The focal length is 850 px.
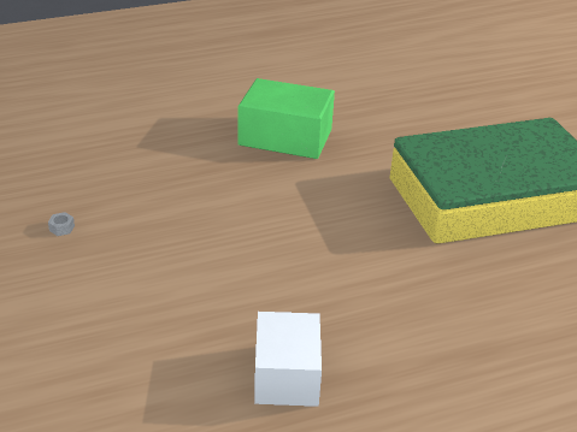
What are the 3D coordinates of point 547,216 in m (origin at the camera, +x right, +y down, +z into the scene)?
(0.150, 0.000, 0.501)

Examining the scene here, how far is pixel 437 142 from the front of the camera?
20.55 inches

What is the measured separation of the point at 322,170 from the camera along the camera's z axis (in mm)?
549

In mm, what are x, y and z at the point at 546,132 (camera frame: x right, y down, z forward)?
(159, -52, 535)

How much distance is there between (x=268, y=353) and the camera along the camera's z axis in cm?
38.6

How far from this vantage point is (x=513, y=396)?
0.404 meters

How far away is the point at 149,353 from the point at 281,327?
6.8 cm

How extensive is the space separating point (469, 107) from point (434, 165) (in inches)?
5.36

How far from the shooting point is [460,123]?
602 millimetres

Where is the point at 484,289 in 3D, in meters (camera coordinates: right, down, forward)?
(0.105, 0.039, 0.463)

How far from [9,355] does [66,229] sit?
0.096 m

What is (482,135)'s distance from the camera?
0.531 m

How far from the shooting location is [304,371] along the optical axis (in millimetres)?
379

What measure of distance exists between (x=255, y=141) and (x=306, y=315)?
186 millimetres

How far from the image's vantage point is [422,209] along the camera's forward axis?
499 mm

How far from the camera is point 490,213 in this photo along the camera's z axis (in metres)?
0.487
